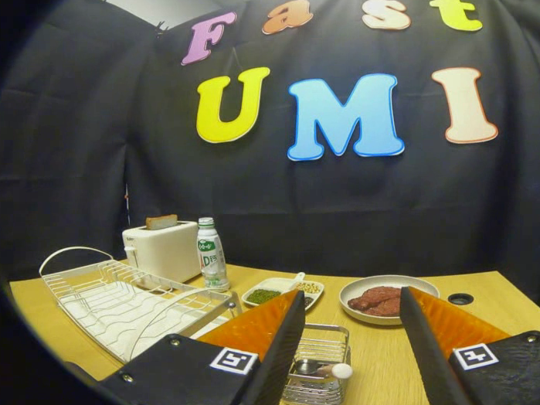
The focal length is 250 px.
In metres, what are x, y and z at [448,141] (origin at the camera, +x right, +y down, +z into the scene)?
(0.478, -0.199, 0.550)

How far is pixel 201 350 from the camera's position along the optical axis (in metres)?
0.079

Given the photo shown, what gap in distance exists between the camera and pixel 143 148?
1004 mm

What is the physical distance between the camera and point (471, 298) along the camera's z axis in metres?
0.355

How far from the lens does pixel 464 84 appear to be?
50.4cm

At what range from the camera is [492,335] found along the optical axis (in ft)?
0.193

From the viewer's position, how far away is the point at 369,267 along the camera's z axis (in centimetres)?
66.6

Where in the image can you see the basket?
(317, 383)

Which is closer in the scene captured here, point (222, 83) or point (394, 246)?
point (394, 246)

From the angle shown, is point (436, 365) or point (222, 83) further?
point (222, 83)

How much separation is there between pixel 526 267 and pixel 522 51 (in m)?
0.833

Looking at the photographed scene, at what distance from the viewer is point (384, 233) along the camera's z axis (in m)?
0.645

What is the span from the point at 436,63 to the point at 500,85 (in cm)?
22.3

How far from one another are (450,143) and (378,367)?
2.139 feet

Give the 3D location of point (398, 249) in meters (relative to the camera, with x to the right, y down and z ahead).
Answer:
(0.348, 0.156, 0.629)

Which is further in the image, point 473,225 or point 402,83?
point 402,83

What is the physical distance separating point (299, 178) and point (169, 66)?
0.912 m

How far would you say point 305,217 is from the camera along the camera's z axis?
0.740 meters
